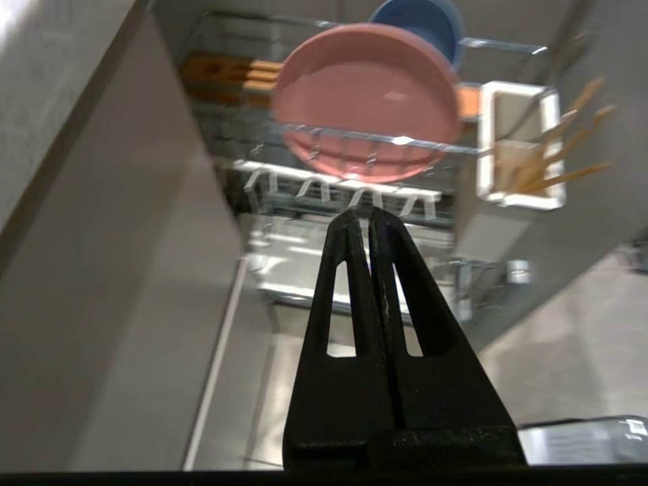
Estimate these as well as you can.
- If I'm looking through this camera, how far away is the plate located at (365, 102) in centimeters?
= 50.7
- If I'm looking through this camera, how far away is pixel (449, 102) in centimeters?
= 46.5
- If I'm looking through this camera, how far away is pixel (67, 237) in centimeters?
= 25.5
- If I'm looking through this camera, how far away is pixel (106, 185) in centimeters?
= 28.5
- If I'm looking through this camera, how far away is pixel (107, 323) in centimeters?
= 30.9
